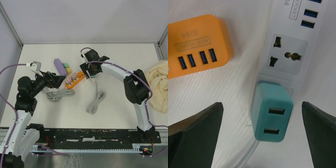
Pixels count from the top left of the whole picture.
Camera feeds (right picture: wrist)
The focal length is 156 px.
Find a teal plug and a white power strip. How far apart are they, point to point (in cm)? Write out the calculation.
Teal plug: at (271, 111), depth ≈ 12.1 cm
White power strip: at (291, 43), depth ≈ 14.9 cm
Gap in the image plane ≈ 6.4 cm
Depth gap = 14.9 - 12.1 = 2.8 cm
Total distance = √(gap in the image plane² + depth gap²) = √(6.4² + 2.8²) = 7.0 cm
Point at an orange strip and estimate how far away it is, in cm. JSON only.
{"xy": [183, 54], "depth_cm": 14.8}
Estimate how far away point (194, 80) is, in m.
0.188
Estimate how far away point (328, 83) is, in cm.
19.6
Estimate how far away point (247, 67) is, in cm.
18.5
